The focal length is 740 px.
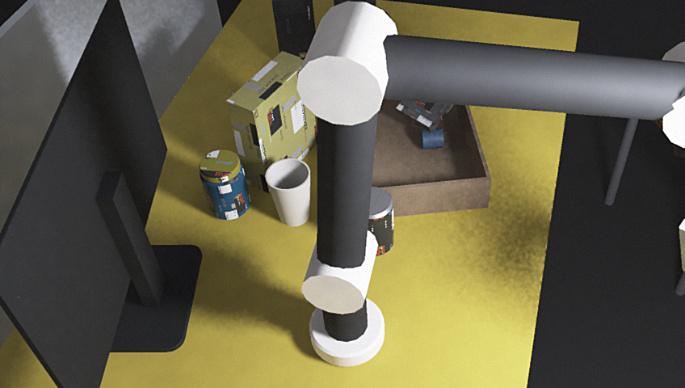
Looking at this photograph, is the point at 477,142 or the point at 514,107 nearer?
the point at 514,107

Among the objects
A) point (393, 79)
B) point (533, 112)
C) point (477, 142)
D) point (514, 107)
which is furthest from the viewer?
point (533, 112)

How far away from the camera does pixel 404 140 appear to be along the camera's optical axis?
59.14 inches

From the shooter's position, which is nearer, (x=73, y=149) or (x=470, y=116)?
(x=73, y=149)

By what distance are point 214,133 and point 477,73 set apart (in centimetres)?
87.6

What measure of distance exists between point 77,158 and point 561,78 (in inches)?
24.96

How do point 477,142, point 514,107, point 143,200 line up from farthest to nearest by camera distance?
point 477,142
point 143,200
point 514,107

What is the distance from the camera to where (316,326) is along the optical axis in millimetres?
1172

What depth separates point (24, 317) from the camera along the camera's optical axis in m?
0.848

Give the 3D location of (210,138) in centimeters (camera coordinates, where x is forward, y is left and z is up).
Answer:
(154.7, 27.8, 11.6)

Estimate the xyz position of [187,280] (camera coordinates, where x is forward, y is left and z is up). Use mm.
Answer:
(1283, 271, -150)

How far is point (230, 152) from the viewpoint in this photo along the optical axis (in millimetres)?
1343

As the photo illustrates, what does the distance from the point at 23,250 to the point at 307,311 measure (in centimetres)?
51.1

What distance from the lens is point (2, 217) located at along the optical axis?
4.434 feet

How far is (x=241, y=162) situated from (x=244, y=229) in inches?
5.20

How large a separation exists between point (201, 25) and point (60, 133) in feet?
3.588

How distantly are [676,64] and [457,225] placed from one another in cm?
56.5

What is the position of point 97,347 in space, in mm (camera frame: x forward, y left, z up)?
(1053, 351, -220)

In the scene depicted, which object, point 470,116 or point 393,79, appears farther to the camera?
point 470,116

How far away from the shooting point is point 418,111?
56.95 inches

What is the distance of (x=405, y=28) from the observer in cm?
177.6

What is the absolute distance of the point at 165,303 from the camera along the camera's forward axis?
125.1cm

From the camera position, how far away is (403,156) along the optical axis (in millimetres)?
1470
